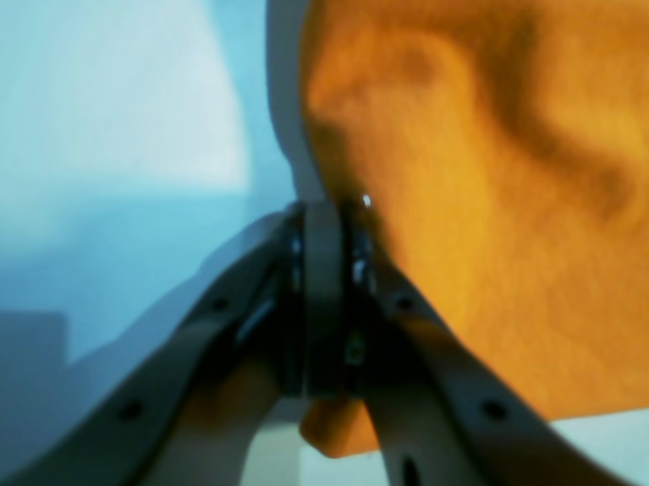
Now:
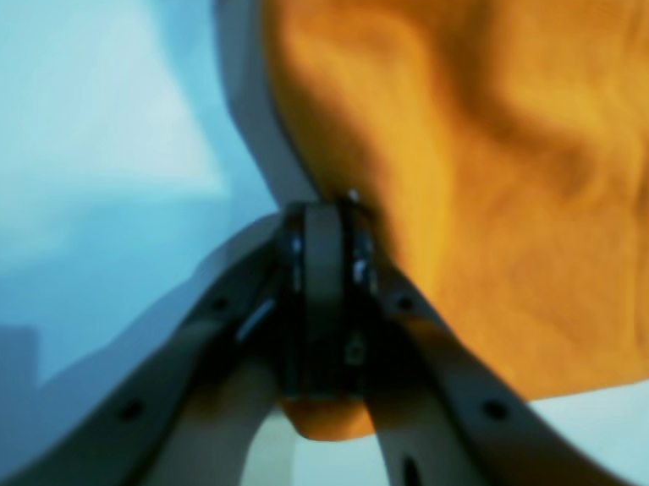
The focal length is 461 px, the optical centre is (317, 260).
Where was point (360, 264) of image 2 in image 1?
on the gripper
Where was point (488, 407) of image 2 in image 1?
on the gripper
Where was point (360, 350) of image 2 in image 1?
on the gripper
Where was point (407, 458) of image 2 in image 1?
on the gripper
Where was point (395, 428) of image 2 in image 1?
on the gripper
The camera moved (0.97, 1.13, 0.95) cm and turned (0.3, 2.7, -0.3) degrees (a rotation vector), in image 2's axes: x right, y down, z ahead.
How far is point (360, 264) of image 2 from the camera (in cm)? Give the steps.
Same point in image 1: it moves with the camera, so can't triangulate
Estimated depth ≈ 9.4 cm
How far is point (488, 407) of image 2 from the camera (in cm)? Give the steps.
Same point in image 1: it moves with the camera, so can't triangulate
Estimated depth ≈ 6.4 cm
